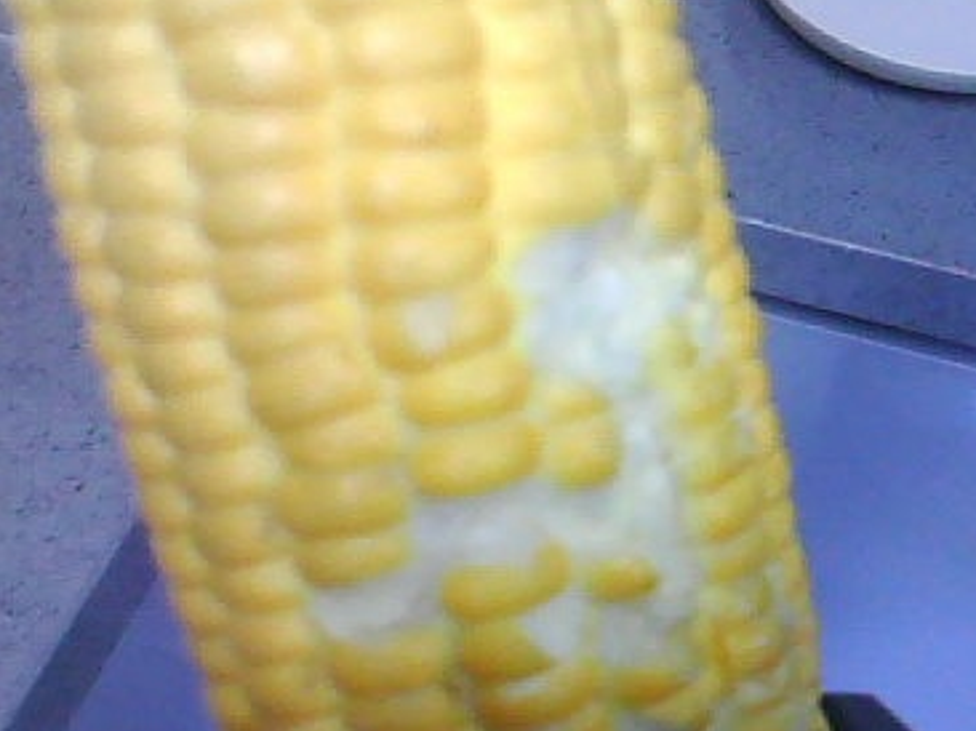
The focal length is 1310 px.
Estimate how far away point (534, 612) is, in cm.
8.2
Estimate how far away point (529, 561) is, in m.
0.081
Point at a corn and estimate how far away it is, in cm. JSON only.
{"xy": [388, 177], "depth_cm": 7.5}
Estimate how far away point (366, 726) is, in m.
0.084
